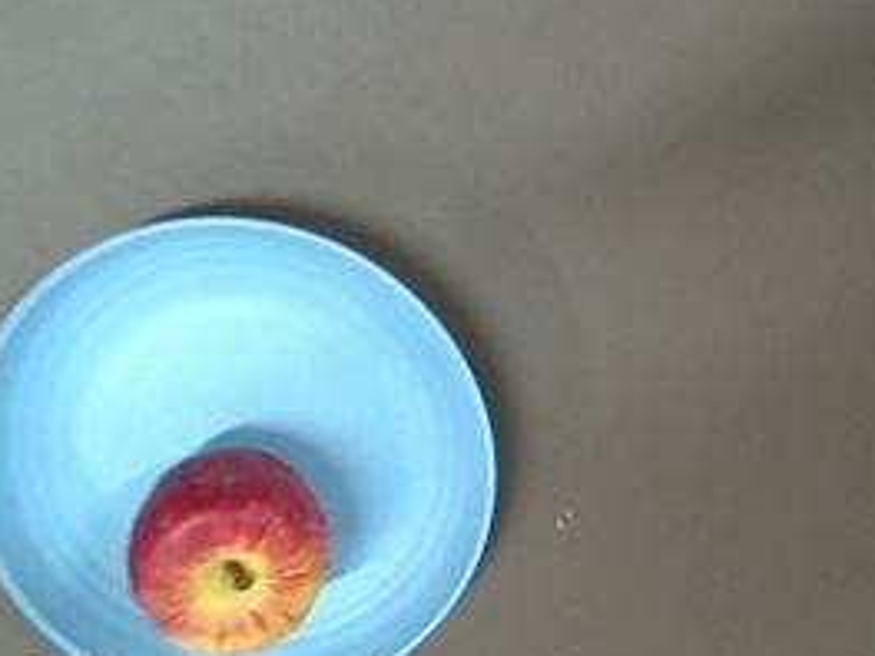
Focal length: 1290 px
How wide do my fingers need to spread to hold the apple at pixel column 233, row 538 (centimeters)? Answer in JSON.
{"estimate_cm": 6.9}
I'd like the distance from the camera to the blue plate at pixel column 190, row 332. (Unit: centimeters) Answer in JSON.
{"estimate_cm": 49.0}
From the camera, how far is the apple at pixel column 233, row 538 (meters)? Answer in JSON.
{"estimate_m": 0.448}
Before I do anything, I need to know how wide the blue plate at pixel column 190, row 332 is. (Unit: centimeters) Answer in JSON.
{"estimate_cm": 19.9}
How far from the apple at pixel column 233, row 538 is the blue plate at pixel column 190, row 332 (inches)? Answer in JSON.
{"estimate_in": 3.4}
